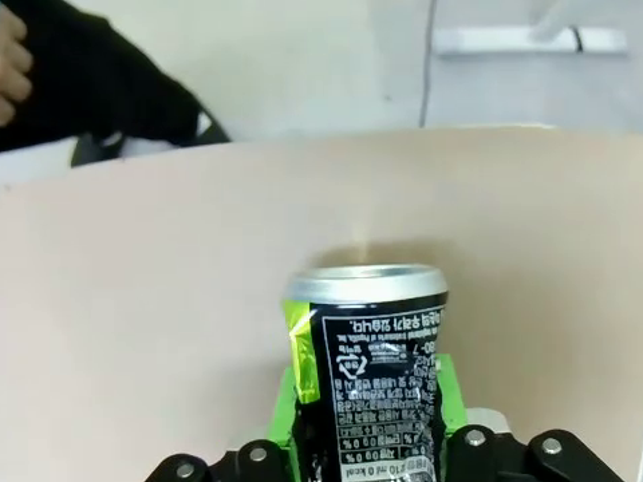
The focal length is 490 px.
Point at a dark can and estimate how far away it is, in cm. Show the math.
Position in the image: (363, 322)
Endpoints: (302, 410), (440, 406)
Apparent span = √((440 - 302)² + (410 - 406)²) = 138 px
Real span ≈ 3.6 cm
Depth = focal length · real span / apparent span = 490 · 3.6 / 138 = 12.8 cm
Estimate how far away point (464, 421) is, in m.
0.110
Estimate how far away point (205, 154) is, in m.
0.149
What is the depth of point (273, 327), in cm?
15.8
